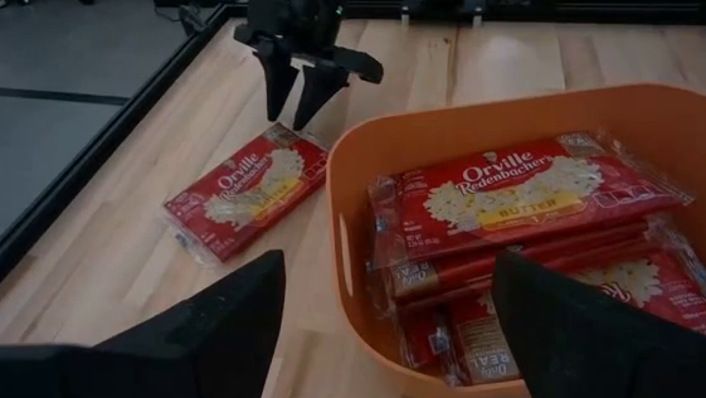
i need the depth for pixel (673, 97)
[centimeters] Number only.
29.0
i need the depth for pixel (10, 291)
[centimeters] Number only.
37.9
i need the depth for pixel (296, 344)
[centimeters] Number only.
32.2
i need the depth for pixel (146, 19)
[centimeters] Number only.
287.6
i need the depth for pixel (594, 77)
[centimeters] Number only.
50.0
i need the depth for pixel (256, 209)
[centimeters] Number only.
40.4
